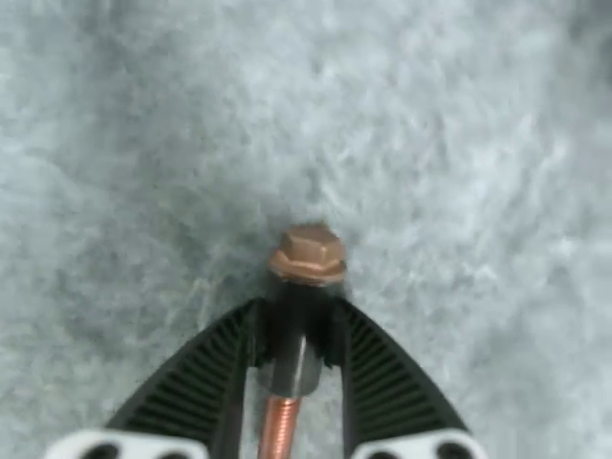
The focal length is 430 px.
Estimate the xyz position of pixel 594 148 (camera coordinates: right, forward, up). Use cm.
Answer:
(6.5, 10.2, 1.9)

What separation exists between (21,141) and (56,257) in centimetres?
3.9

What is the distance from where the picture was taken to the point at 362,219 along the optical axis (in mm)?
117

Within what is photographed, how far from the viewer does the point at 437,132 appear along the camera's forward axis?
10.9 cm

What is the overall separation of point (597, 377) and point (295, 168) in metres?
0.095

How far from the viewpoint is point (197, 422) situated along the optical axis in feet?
0.262

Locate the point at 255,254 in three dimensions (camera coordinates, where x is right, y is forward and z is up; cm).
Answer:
(-1.8, 12.5, -0.7)

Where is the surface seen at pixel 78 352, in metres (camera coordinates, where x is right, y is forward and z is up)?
(-0.080, 0.145, -0.041)

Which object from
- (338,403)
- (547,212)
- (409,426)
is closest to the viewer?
(409,426)

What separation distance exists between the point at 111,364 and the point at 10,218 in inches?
2.32

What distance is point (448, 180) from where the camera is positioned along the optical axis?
0.361 ft

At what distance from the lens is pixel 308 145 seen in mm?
117

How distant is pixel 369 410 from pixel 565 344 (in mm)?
59

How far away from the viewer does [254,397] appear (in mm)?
130

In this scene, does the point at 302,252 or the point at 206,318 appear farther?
the point at 206,318

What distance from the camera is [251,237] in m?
0.125

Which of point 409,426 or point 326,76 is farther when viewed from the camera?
point 326,76

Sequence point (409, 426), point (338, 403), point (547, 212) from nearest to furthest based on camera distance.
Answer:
point (409, 426)
point (547, 212)
point (338, 403)

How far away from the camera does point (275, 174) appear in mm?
120

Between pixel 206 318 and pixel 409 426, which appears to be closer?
pixel 409 426

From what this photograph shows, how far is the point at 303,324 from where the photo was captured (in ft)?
0.359

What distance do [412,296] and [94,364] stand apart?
4.24 inches

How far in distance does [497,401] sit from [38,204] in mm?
150
